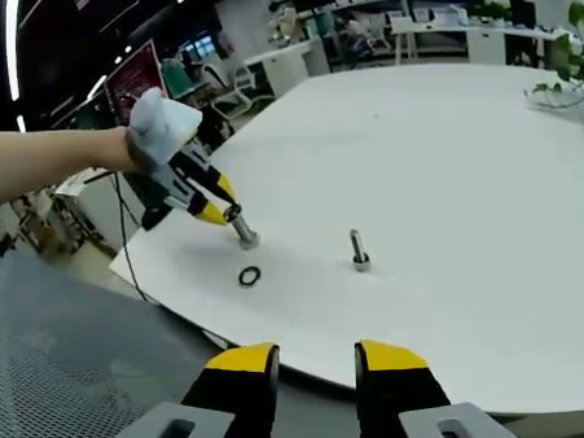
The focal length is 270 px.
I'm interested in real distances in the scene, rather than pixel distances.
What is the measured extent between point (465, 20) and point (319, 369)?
139.12 inches

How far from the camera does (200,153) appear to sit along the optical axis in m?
0.37

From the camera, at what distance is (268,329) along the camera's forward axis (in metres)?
0.31

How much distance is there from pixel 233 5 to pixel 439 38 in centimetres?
424.4

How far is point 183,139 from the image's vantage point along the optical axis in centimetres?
27.7

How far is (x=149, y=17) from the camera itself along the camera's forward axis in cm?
377.1

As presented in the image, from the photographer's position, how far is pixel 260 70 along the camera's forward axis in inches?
152.32

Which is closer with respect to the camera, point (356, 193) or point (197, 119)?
point (197, 119)

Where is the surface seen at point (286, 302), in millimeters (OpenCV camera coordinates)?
(-7, 103, 328)

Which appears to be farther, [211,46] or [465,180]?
[211,46]

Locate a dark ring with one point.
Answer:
[250,276]

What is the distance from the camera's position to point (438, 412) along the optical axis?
0.05m

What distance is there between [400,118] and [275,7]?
5.96 meters

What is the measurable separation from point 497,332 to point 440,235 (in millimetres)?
151

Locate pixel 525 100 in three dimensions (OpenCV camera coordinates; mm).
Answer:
(635, -333, 493)

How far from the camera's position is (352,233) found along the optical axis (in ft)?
1.02

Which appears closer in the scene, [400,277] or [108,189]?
[400,277]

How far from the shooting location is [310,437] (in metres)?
0.19
